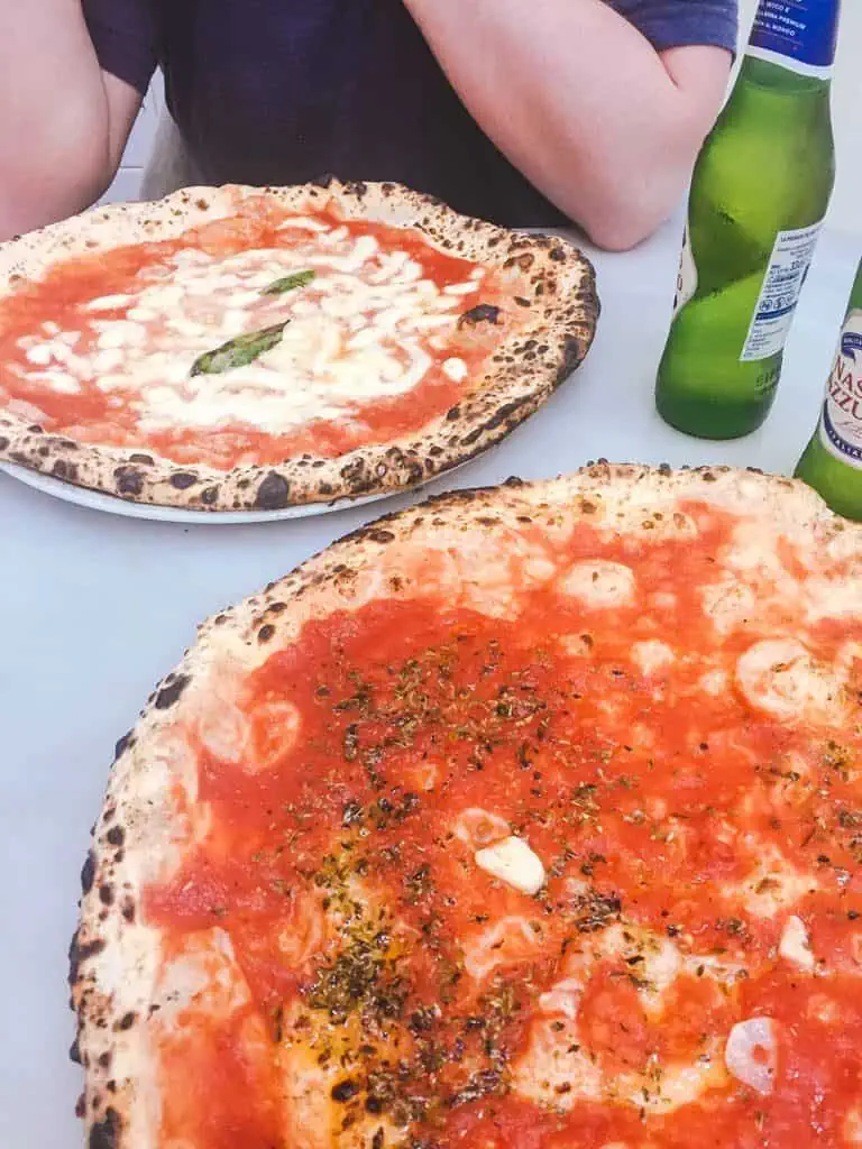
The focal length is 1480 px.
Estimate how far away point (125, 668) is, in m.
0.611
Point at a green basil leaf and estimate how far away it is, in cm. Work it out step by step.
Position in the image: (239, 350)
Edges: (190, 374), (290, 321)
Span in the image = √((290 − 190)² + (374 − 321)²) = 113 px
Physical span ≈ 5.5 cm
Distance from the camera = focal length × physical span ÷ span in the image = 1480 × 5.5 ÷ 113 = 72.0 cm
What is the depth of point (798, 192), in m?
0.651
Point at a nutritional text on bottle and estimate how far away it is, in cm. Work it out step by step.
Position in the image: (779, 292)
Edges: (751, 362), (804, 228)
Span in the image = √((804 − 751)² + (362 − 228)²) = 144 px
Physical span ≈ 6.3 cm
Distance from the camera = focal length × physical span ÷ span in the image = 1480 × 6.3 ÷ 144 = 64.8 cm
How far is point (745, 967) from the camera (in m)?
0.501
